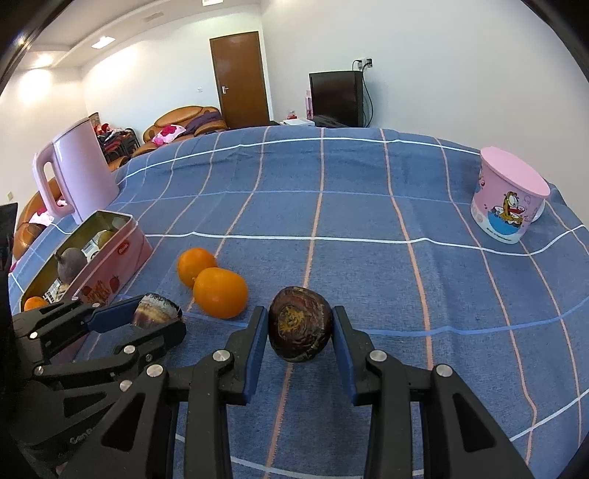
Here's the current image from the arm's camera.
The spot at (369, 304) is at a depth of 15.0 cm.
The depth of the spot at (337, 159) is 28.5 cm.
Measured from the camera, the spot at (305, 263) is 18.8 cm away.
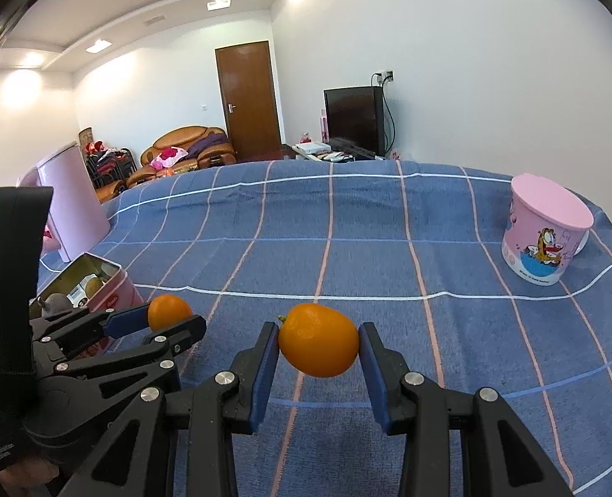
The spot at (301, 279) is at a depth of 23.3 cm.
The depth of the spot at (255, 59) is 334.6 cm.
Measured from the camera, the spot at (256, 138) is 406.3 cm away.
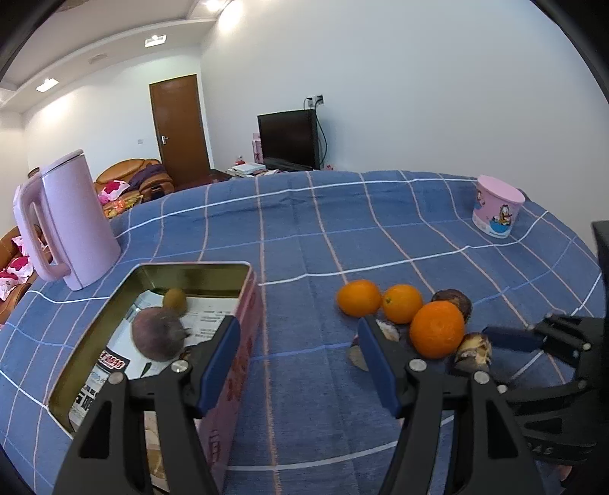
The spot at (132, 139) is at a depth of 278.3 cm.
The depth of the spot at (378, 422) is 12.3 cm.
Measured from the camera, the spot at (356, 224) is 34.5 cm away.
